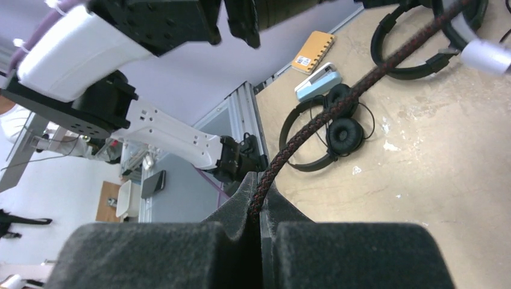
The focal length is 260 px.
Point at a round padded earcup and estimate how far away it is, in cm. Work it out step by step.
Pixel: (344, 129)
Endpoints: (328, 136), (363, 136)
Size in pixels = 363 - 328 = 35 px
Physical size ~ 6.2 cm
Depth = focal length * physical size / size in pixels = 260 * 6.2 / 35 = 46.1 cm
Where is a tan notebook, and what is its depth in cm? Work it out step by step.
Pixel: (320, 41)
Endpoints: (300, 70), (325, 33)
Size in pixels = sqrt((325 - 300)**2 + (70 - 33)**2) = 45 px
Physical size ~ 10.8 cm
Depth = focal length * physical size / size in pixels = 260 * 10.8 / 45 = 62.4 cm
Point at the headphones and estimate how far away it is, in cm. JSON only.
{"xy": [408, 73], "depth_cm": 44.4}
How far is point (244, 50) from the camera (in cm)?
70.2
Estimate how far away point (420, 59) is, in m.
0.47
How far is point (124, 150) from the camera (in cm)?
136.8
